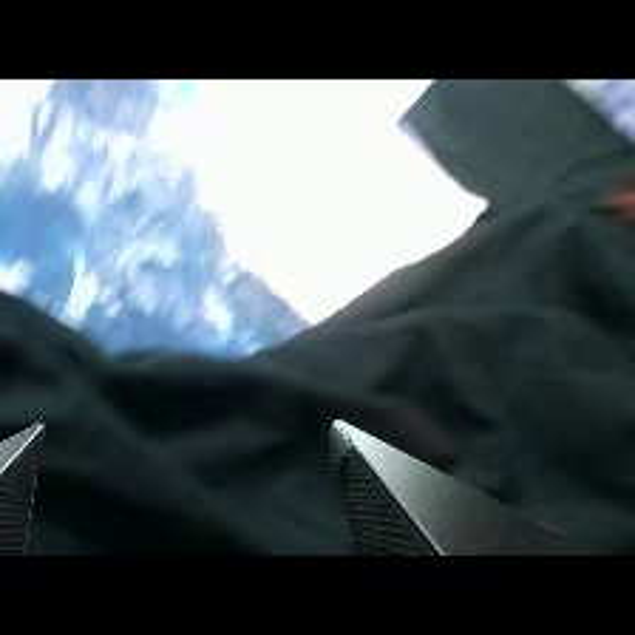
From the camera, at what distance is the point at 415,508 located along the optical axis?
4.71 inches

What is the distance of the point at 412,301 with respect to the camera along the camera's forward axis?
356 millimetres

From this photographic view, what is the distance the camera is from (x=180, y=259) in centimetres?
32.0

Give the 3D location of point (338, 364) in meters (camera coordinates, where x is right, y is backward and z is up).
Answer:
(0.020, -0.325, -0.017)

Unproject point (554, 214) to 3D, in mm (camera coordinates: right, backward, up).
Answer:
(151, -399, 67)

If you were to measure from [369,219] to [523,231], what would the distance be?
96mm

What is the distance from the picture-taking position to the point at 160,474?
273 millimetres

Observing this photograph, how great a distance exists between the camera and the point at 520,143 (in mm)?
409

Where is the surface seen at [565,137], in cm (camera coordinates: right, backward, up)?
(16.7, -42.2, 11.9)

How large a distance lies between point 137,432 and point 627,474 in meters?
0.24

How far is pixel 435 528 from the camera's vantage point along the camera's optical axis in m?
0.11

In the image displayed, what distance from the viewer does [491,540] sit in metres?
0.11

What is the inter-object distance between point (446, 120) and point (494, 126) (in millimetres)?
33

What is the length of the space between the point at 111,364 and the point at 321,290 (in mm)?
109

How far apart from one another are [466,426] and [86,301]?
7.45 inches

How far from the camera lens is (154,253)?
1.040ft

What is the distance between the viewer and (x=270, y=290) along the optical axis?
0.33 metres

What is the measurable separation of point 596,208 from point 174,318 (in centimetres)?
26.4

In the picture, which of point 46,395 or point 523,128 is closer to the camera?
point 46,395

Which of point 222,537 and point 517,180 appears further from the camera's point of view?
point 517,180

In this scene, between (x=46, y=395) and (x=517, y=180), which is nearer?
(x=46, y=395)
